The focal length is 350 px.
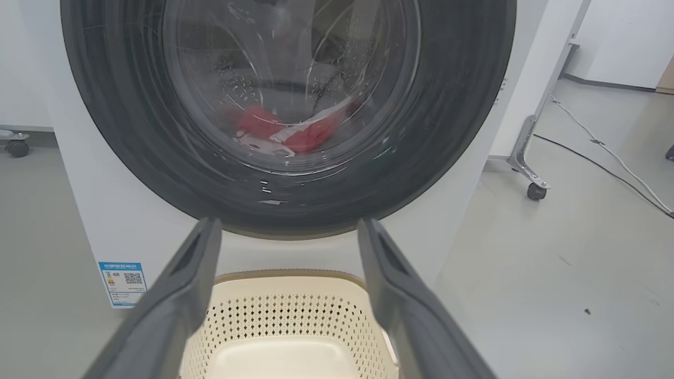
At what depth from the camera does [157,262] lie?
471mm

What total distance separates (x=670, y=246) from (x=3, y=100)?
1.813m

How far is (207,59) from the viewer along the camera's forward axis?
1.258 ft

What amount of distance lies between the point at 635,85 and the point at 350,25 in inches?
124.48

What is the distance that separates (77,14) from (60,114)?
0.130 m

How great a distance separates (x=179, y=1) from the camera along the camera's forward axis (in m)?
0.321

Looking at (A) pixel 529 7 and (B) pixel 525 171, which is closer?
(A) pixel 529 7

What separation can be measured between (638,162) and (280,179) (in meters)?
1.661

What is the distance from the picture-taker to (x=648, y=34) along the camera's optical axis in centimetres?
242.0

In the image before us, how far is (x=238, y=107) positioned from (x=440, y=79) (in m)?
0.252

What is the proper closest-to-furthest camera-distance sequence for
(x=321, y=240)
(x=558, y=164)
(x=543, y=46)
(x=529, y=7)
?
(x=529, y=7)
(x=321, y=240)
(x=543, y=46)
(x=558, y=164)

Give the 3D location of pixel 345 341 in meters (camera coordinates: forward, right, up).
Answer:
(0.544, 0.012, -0.235)

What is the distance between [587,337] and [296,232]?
0.599 metres

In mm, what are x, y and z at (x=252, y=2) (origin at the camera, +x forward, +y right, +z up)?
(366, -94, 210)

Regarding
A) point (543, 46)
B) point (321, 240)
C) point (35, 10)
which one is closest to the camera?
point (35, 10)

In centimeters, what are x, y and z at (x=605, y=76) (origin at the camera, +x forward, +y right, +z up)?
(257.7, 191.5, 81.2)

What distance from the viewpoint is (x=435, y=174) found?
0.417m

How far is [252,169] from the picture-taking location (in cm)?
41.7

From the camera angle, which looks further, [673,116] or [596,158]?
[673,116]

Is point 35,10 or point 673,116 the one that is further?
point 673,116

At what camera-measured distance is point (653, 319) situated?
0.739 meters

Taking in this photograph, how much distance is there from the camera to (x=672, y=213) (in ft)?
3.749

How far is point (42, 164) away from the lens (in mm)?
833
